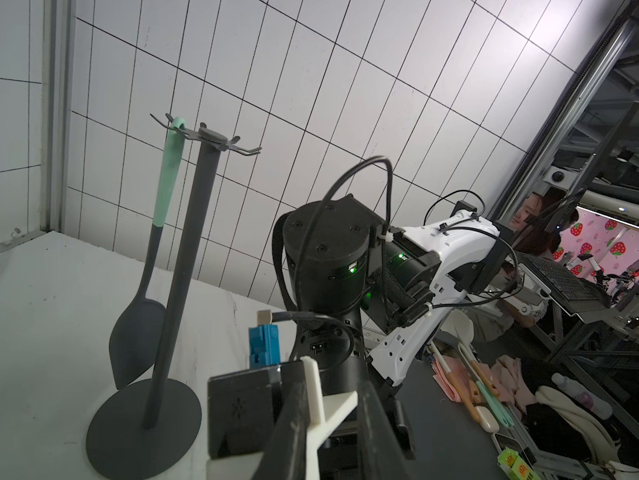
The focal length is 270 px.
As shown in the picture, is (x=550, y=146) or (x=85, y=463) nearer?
(x=85, y=463)

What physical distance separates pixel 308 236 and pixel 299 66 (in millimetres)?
517

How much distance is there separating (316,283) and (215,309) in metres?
0.532

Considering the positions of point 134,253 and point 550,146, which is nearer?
point 550,146

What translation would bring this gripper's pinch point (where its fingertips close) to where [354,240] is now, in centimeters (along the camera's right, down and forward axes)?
(2.0, -5.0, 8.0)

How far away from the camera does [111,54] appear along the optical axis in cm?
56.1

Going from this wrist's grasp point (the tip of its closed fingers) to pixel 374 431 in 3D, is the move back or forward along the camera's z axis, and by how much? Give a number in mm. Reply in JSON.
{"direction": "back", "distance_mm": 30}

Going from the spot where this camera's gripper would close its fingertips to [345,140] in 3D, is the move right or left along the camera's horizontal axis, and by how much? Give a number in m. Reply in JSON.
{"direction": "right", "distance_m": 0.058}

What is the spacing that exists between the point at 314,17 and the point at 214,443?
652 millimetres

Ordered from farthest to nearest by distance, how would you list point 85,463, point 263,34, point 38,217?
point 38,217, point 263,34, point 85,463

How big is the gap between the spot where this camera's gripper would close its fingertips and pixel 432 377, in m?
0.773

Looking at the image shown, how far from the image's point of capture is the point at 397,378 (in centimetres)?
44.6

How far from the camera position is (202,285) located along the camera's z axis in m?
0.685

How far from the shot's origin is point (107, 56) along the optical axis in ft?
1.845

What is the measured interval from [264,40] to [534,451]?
3.455ft

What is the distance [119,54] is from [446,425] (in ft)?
3.388

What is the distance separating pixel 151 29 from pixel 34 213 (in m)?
0.484

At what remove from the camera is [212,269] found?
2.474 feet

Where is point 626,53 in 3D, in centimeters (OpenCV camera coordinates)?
(71.3, -40.8, 59.7)

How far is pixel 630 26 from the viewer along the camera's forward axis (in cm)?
53.7

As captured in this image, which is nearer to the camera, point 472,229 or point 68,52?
point 472,229

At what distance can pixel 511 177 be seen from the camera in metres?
0.675

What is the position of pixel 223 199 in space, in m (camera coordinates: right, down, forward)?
(-0.237, -0.094, 0.677)

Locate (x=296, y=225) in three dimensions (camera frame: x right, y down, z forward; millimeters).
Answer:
(-15, -10, 191)

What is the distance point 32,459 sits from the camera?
0.329 metres

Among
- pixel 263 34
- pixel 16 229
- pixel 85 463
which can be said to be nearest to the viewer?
pixel 85 463

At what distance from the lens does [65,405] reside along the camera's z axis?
0.383m
